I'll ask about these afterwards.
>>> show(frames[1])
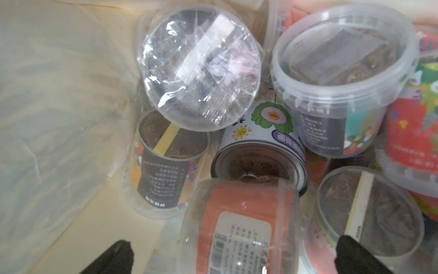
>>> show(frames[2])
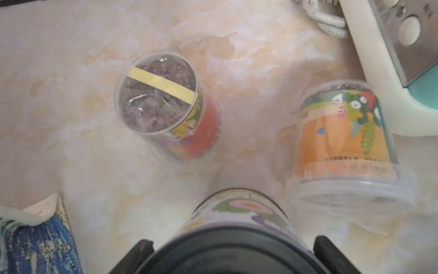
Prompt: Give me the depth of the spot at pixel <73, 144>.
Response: 220 mm

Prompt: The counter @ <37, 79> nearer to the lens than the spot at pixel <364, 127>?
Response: no

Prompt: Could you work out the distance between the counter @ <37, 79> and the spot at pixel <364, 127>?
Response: 323 mm

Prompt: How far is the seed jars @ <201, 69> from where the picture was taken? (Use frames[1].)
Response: 130 mm

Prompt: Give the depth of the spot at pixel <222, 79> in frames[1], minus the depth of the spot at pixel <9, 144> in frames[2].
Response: -104 mm

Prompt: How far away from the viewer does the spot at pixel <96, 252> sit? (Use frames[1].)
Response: 197 mm

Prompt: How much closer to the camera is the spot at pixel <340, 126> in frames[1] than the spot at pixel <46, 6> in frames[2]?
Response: 181 mm

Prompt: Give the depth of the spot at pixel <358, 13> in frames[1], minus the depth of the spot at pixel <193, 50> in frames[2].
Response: -117 mm

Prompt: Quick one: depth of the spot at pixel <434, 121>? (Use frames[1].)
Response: 99 mm

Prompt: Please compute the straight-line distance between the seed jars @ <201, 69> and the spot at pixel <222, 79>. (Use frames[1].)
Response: 14 mm

